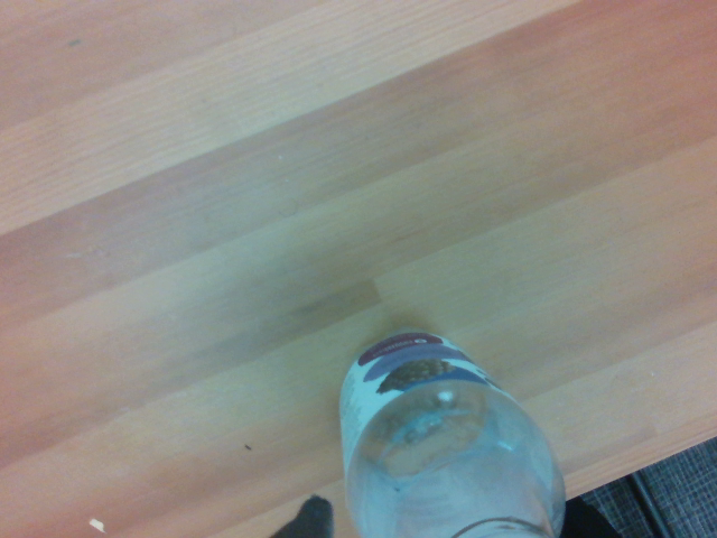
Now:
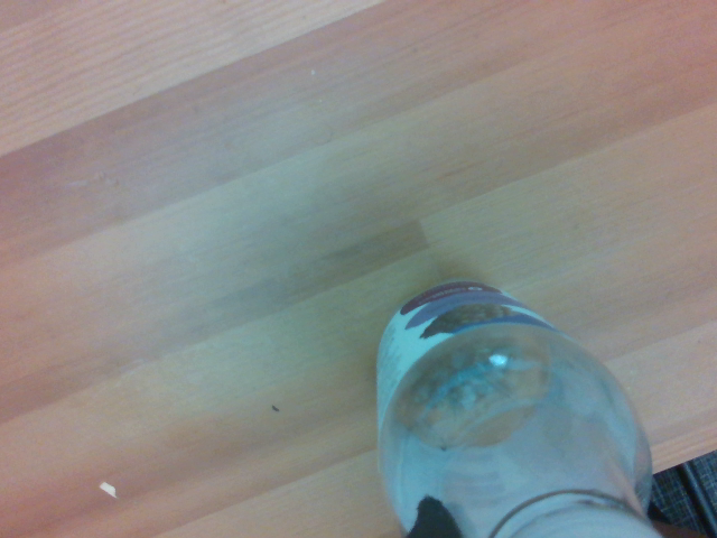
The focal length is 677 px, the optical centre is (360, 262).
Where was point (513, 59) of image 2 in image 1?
[447, 143]
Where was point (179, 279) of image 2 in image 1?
[163, 335]
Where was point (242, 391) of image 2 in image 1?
[219, 434]
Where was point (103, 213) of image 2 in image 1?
[96, 279]
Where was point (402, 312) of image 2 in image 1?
[360, 363]
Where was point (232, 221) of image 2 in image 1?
[210, 283]
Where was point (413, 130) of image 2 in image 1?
[366, 202]
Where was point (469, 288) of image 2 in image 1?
[416, 341]
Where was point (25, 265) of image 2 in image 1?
[25, 326]
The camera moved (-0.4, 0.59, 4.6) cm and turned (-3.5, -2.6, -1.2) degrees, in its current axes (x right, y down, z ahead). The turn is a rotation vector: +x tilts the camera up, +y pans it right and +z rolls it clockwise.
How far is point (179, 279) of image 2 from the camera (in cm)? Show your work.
Match in image 1: (163, 335)
Lens distortion: small
With the camera's turn undone = (163, 335) rotated by (3.5, 2.6, 1.2) degrees = (196, 289)
Disparity in x = 196 - 179 = 17 px
Pixels from centre = 196 - 360 = -164 px
Depth = (focal length × move right - pixels from centre × move ahead) / disparity = (677 × (-0.4) - (-164) × 4.6) / 17 = (-270.8 - (-754.4)) / 17 = 483.6 / 17 = 28.4 cm
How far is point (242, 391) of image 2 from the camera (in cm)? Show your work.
Match in image 1: (219, 434)
Lens distortion: small
With the camera's turn undone = (219, 434) rotated by (3.5, 2.6, 1.2) degrees = (249, 387)
Disparity in x = 249 - 242 = 7 px, too small to triangulate
Depth ≈ 29.7 cm
